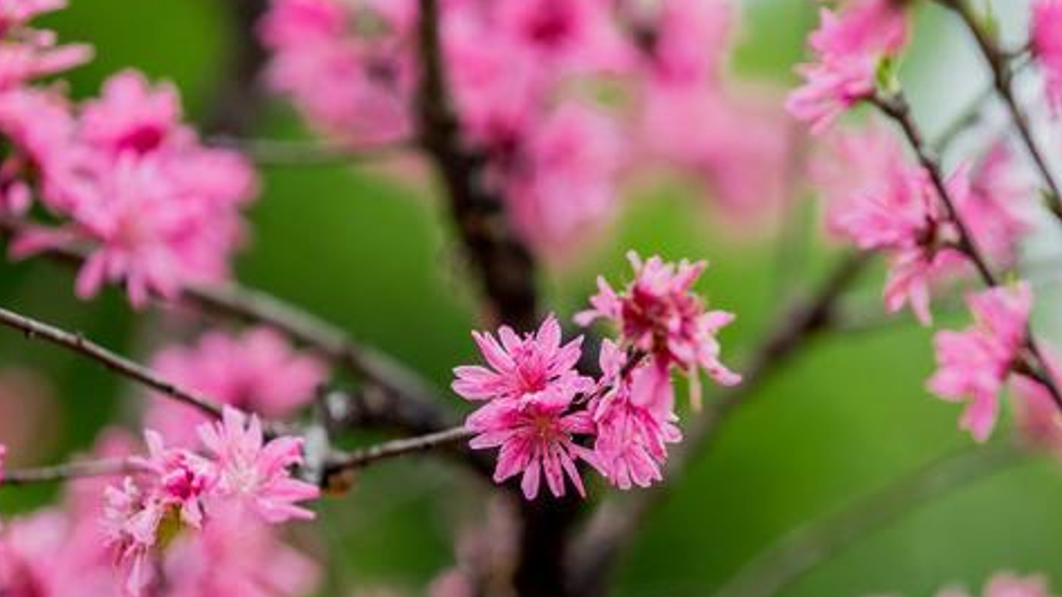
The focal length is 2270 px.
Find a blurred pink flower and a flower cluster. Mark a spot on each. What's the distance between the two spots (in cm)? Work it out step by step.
Blurred pink flower: at (982, 355), depth ≈ 76.3 cm
Flower cluster: at (605, 402), depth ≈ 65.5 cm
Gap across the image ≈ 13.0 cm
Depth gap = 76.3 - 65.5 = 10.8 cm
Total distance = √(gap across the image² + depth gap²) = √(13.0² + 10.8²) = 16.9 cm
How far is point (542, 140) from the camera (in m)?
1.091
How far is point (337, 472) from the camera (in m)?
0.729
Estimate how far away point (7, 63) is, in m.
0.821
